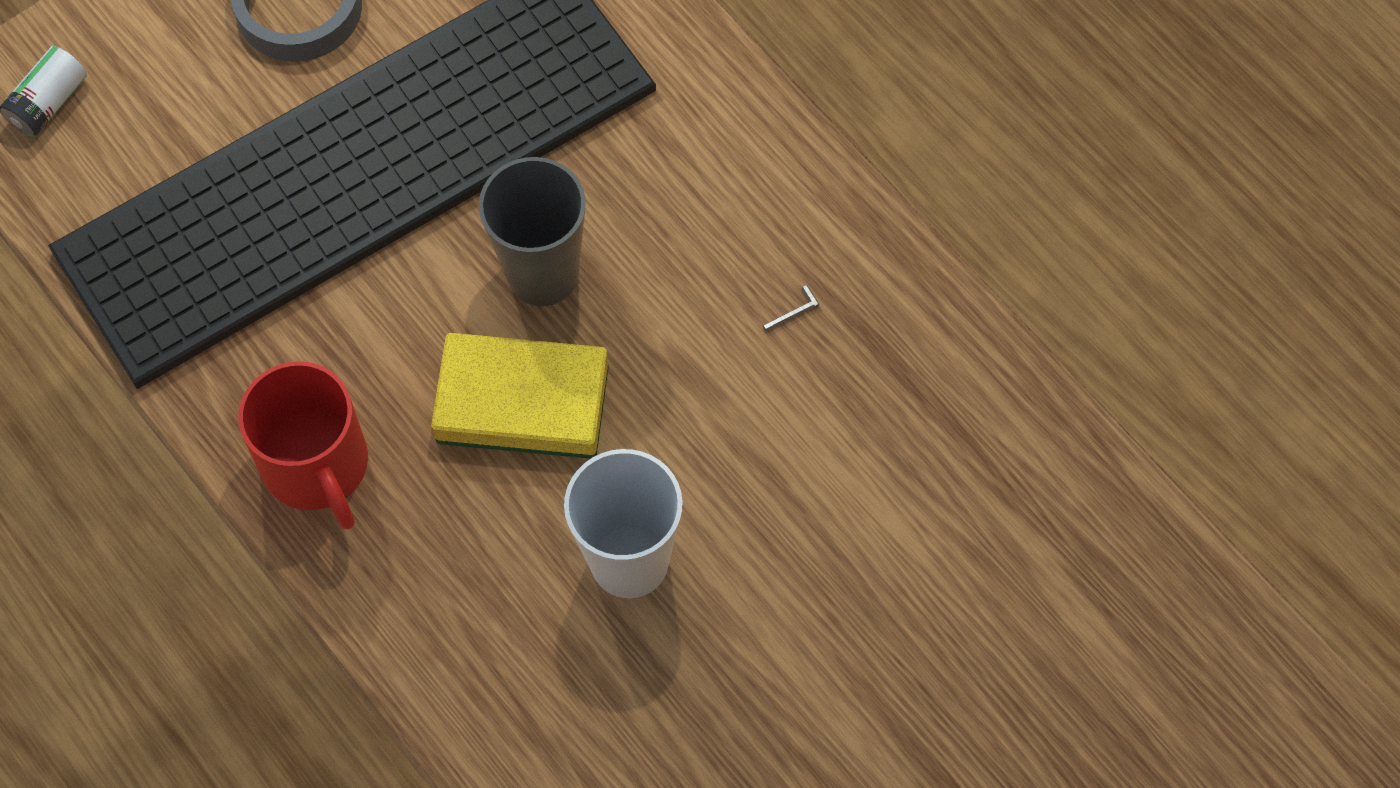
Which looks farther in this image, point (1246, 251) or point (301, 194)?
point (1246, 251)

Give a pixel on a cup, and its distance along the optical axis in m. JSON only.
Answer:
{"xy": [624, 519], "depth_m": 1.726}

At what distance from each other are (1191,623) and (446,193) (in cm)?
60.5

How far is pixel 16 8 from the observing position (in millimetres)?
2999

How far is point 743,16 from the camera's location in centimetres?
298.3

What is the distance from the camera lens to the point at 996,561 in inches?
67.99

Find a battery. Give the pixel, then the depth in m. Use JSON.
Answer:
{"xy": [43, 91], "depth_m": 1.847}

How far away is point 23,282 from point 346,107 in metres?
1.122

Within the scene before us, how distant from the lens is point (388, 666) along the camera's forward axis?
1.703m

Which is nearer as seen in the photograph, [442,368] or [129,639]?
[442,368]

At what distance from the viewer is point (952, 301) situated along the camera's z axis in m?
1.805

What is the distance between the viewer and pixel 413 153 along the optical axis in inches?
72.54

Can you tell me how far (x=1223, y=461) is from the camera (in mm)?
2752

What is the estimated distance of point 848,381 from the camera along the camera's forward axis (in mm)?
1782

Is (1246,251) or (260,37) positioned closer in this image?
(260,37)

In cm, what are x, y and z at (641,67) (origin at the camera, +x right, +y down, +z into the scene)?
(-4.3, -24.0, 186.9)

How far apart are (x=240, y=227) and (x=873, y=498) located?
1.616 feet

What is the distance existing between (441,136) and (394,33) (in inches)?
4.19

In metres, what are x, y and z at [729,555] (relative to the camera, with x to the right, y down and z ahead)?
(0.020, 0.110, 1.731)
